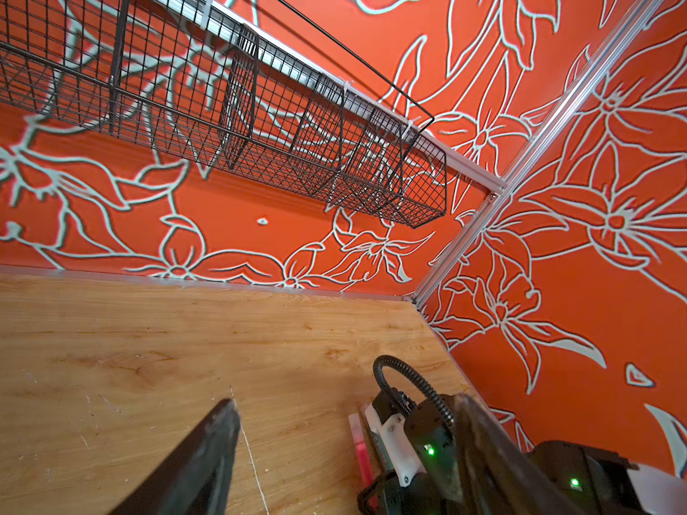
How far is the spot at <335, 110> located from the spot at <662, 417>, in cm? Digits only. Answer: 77.0
Distance of the spot at <581, 387> from the lens, in cm? Digits only. Answer: 62.4
which one is more distant the spot at <662, 417> or the spot at <164, 86> Answer: spot at <662, 417>
Give me the depth of the spot at <366, 325>. (Unit: cm) Digits only. Answer: 69.4
